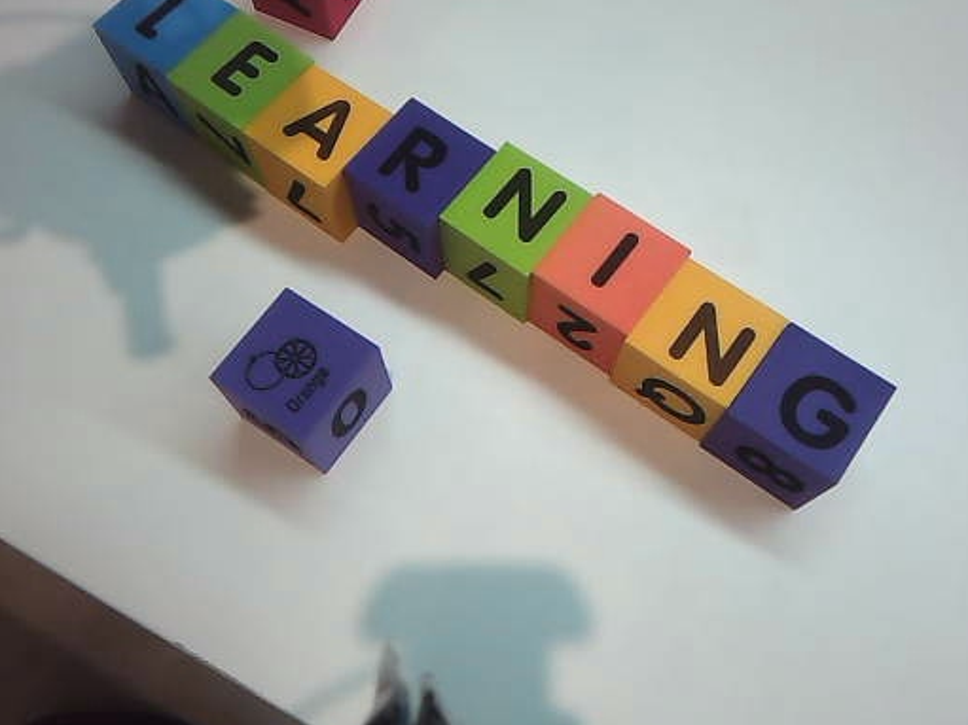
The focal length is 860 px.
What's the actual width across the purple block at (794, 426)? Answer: 0.051 m.
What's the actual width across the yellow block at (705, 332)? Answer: 0.051 m.
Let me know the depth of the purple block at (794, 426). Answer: 0.356 m.
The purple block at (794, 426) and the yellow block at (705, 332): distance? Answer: 0.054 m.
